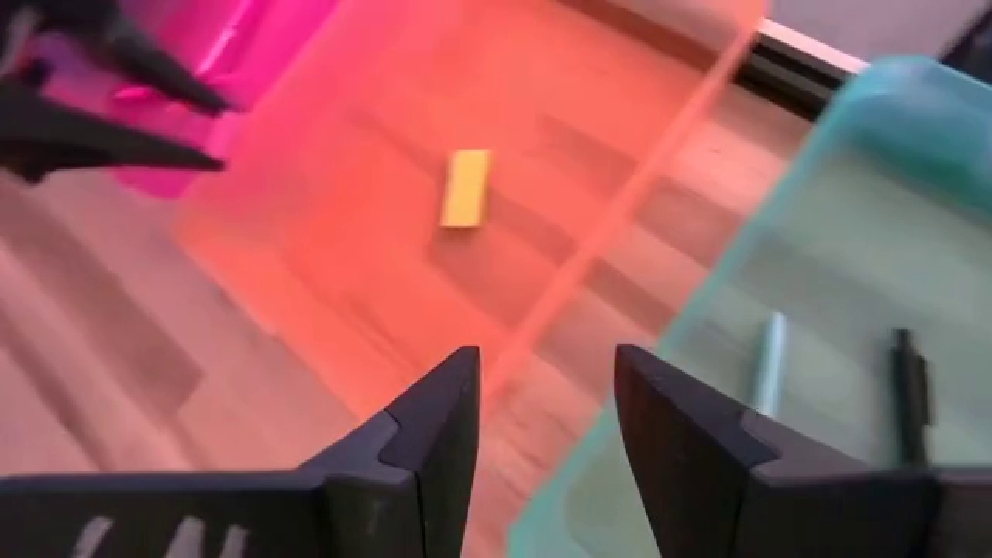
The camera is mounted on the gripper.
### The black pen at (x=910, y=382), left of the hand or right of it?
right

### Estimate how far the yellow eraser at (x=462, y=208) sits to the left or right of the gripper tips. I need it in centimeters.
3.6 to the left

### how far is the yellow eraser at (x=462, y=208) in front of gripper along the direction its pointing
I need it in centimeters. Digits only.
18.6

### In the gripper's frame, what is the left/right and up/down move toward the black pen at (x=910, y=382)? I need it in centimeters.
16.9 to the right, 6.4 down

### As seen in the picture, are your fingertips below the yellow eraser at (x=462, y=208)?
yes

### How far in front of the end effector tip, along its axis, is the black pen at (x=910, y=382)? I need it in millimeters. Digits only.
96

